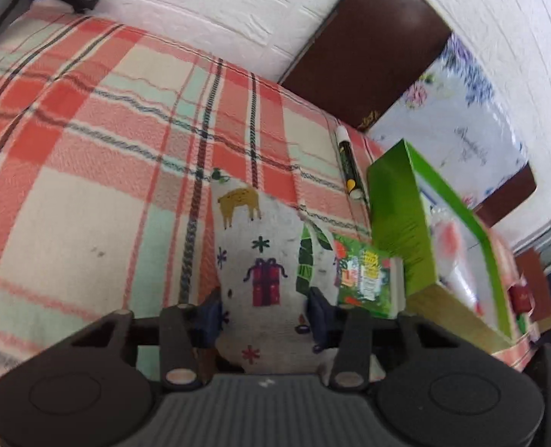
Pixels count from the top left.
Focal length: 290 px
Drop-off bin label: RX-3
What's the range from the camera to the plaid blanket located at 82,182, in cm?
14.7 cm
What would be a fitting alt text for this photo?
Black gripper fingers at a white printed bundle on a plaid cloth.
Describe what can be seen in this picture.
A black gripper reaches toward a crumpled white bundle with colourful prints on a plaid cloth, with a green-edged box and a dark pen-like item nearby.
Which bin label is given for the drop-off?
The drop-off bin label is RX-3.
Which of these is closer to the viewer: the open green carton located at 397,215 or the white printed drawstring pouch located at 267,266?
The white printed drawstring pouch
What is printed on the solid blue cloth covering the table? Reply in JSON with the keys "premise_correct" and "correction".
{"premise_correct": false, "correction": "The cloth is not solid blue; it has a plaid pattern with red and pale areas and dark lines."}
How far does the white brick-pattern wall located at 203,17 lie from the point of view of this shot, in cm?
30.6 cm
